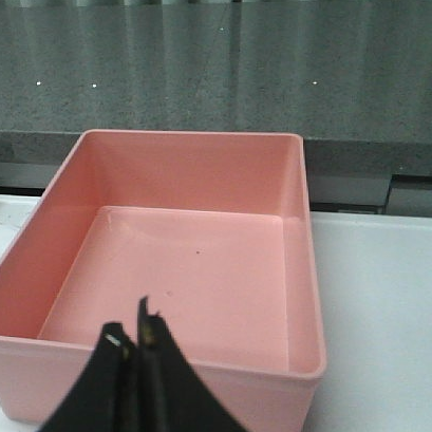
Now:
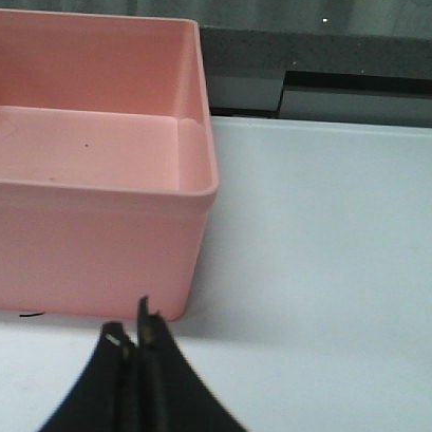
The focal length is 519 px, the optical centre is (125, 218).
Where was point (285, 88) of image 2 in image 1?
[392, 186]
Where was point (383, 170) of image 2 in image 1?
out of view
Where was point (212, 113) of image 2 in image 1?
[314, 210]
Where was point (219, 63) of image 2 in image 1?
[323, 168]
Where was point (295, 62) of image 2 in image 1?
[402, 168]
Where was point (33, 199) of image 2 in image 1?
hidden
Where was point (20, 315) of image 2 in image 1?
out of view
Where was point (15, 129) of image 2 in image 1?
[133, 234]
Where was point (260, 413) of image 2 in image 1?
out of view
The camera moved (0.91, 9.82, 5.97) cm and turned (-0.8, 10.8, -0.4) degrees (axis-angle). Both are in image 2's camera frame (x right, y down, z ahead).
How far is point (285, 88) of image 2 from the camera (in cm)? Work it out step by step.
Same point in image 1: (392, 186)
Lens distortion: small
With the camera's turn undone = (392, 186) rotated by (0.8, -10.8, 0.4) degrees = (278, 183)
Parallax in y = 183 - 88 = 95 px
Pixels from centre = 183 - 218 = -35 px
Depth = (focal length * move down - pixels from centre * move ahead) / parallax = (519 * 9.82 - (-35) * 5.97) / 95 = (5096.58 - (-208.95)) / 95 = 5305.53 / 95 = 55.8 cm
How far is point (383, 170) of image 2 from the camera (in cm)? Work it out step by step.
Same point in image 1: out of view, so can't triangulate
Depth by eye ~ 48.7 cm
